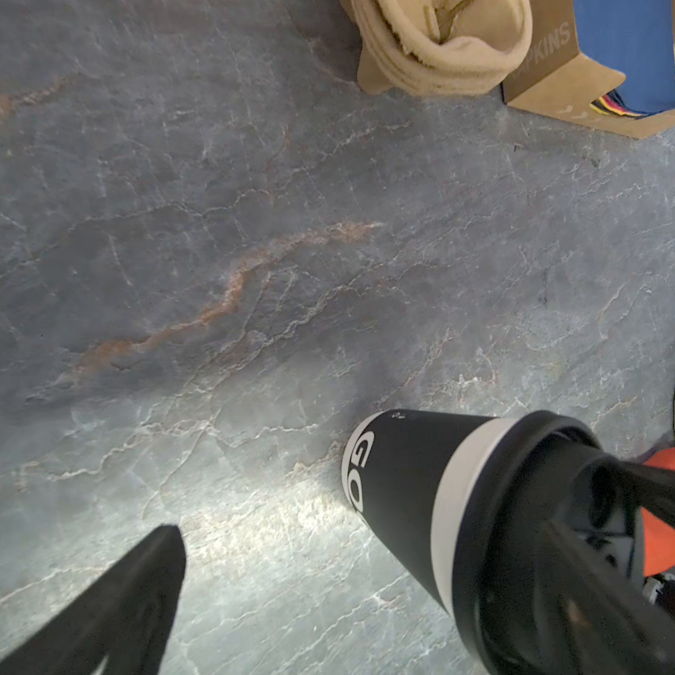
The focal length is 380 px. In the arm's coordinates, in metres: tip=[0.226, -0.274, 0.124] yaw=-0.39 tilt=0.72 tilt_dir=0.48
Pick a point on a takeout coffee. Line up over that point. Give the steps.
Takeout coffee: at (413, 485)
Going straight down, the gripper lands at: (237, 452)
Gap right in the image ≈ 0.050 m
Gap up in the image ≈ -0.002 m
Image right, in the arm's axes = (cos(yaw), sin(yaw)) = (cos(-0.39), sin(-0.39)) = (0.925, -0.380)
Image up, in the arm's axes = (-sin(yaw), cos(yaw)) = (0.380, 0.925)
Move = gap right * image right + gap up * image up = 0.050 * (0.925, -0.380) + (-0.002) * (0.380, 0.925) = (0.045, -0.021) m
Goal = tip + move = (0.226, -0.274) + (0.045, -0.021) = (0.271, -0.295) m
Length of the move = sqrt(0.045^2 + (-0.021)^2) = 0.050 m
Lined up to begin with (within 0.02 m)? 0.050 >= 0.02, so no
